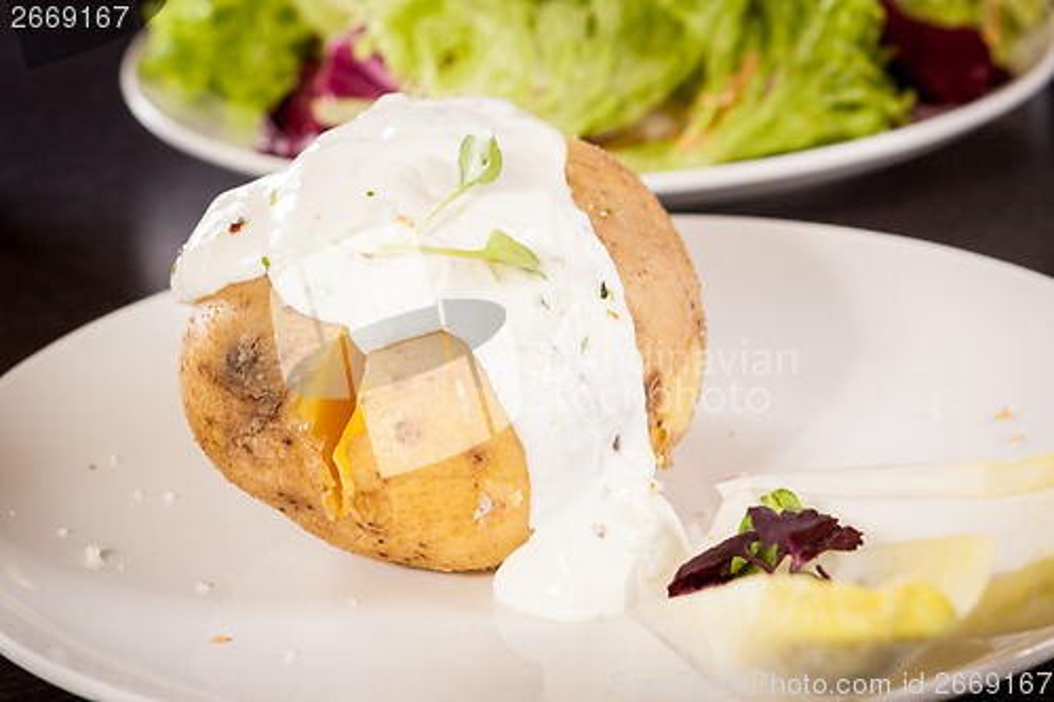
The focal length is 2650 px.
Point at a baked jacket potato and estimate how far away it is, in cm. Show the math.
Position in the image: (420, 380)
Endpoints: (218, 464), (698, 304)
Apparent size = √((698 - 218)² + (464 - 304)²) = 506 px
Actual size ≈ 8.7 cm
Distance = focal length · actual size / apparent size = 2650 · 8.7 / 506 = 45.6 cm
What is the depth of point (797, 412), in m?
0.512
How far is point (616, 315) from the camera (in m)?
0.455
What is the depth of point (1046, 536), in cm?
41.9
